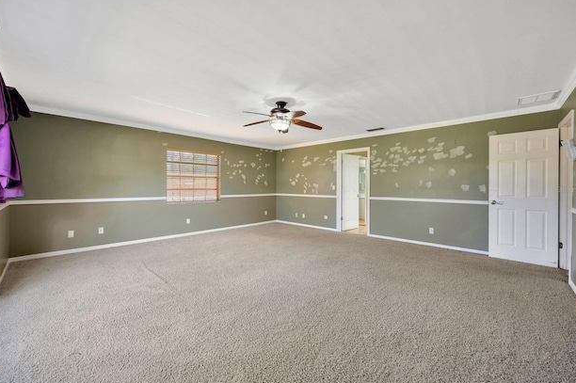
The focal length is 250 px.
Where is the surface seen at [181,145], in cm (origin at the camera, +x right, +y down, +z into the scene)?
(-240, -104, 566)

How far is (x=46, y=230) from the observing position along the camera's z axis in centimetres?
413

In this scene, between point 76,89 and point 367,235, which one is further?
point 367,235

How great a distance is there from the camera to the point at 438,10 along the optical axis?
170 centimetres

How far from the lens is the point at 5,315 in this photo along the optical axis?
2.28 meters

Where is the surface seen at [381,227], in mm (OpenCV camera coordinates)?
(2094, 798, 5632)

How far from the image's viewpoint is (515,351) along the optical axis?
182 cm

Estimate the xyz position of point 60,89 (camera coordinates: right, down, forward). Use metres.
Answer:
(-2.88, -1.29, 3.20)

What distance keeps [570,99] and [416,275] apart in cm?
291

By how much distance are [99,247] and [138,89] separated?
312 cm

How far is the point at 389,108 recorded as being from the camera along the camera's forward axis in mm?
3888

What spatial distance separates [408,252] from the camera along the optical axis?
4.45 metres

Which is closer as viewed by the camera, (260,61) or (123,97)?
(260,61)

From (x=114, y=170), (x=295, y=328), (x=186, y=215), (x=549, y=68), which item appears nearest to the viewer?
(x=295, y=328)

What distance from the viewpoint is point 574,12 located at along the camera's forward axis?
67.3 inches

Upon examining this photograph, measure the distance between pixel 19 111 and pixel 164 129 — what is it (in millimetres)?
2762

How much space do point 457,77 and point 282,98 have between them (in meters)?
2.04

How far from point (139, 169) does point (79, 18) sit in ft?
12.1

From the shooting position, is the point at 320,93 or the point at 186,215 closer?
the point at 320,93

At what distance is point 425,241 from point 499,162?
1866mm

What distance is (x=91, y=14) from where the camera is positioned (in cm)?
177

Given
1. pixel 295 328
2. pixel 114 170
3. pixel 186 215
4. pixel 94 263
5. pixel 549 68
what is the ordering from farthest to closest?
pixel 186 215, pixel 114 170, pixel 94 263, pixel 549 68, pixel 295 328

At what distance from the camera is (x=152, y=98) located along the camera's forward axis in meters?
3.47
